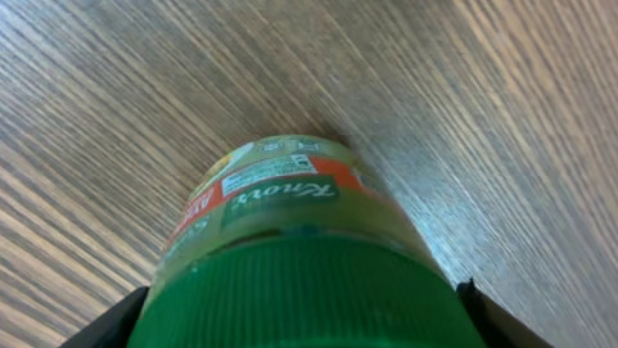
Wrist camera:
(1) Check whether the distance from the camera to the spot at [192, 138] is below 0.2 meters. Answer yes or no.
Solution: yes
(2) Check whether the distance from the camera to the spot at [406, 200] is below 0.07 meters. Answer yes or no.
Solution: no
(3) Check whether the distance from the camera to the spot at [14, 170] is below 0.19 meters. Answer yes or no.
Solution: yes
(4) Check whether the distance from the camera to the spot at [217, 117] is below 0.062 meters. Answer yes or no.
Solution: no
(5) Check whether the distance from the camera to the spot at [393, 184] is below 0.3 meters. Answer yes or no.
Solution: yes
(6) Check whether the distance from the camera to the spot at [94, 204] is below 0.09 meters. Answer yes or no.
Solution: no
